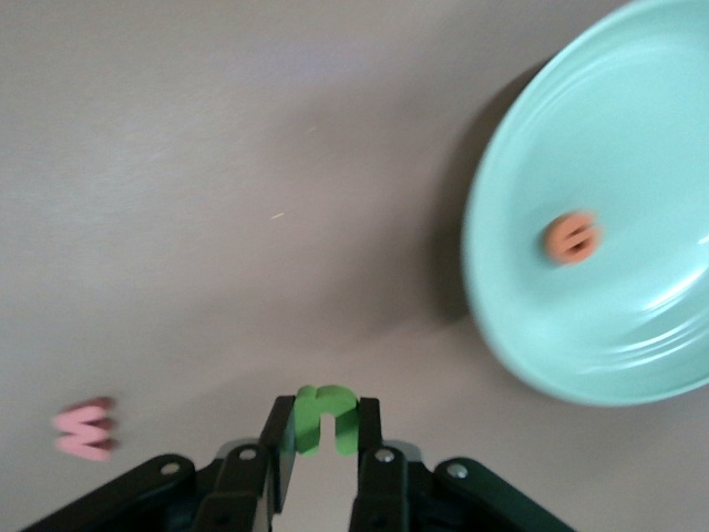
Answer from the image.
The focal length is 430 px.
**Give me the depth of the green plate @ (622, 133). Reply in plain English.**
The depth at the green plate @ (622, 133) is 0.208 metres.

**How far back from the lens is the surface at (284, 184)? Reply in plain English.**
The camera is separated from the surface at (284, 184) by 0.206 metres.

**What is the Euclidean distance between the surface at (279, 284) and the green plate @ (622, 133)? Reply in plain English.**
The surface at (279, 284) and the green plate @ (622, 133) sit about 0.185 metres from each other.

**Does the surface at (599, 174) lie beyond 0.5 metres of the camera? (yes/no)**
no

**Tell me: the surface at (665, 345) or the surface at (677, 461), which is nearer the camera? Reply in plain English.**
Checking the surface at (665, 345) against the surface at (677, 461), the one with less depth is the surface at (665, 345).

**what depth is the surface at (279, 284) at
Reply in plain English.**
The distance between the lens and the surface at (279, 284) is 0.221 metres.

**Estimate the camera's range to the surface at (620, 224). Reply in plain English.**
The distance from the camera to the surface at (620, 224) is 0.223 metres.

